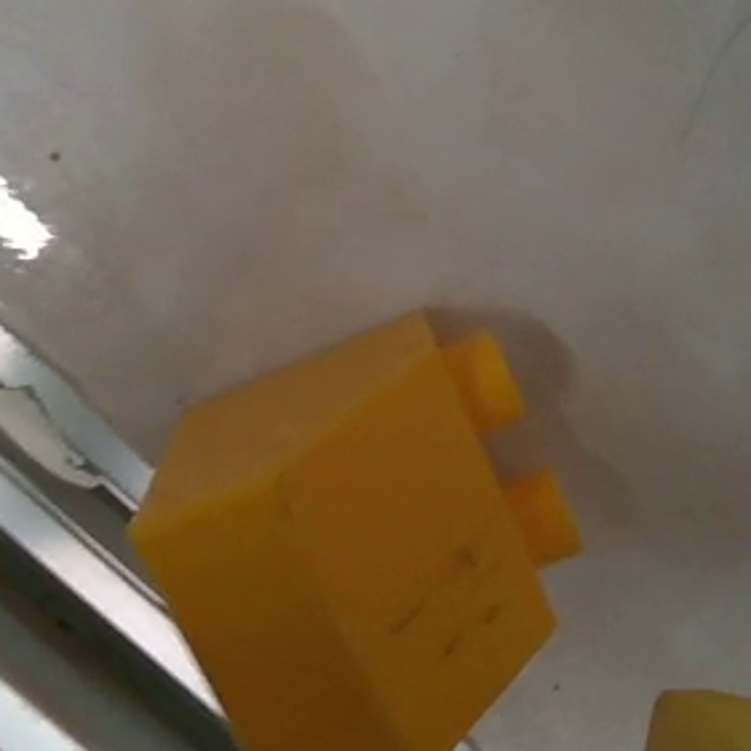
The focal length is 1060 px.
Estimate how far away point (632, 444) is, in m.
0.11
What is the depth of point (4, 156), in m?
0.11
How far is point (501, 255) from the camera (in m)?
0.11
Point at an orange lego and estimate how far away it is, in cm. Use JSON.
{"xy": [338, 549], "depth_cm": 8.7}
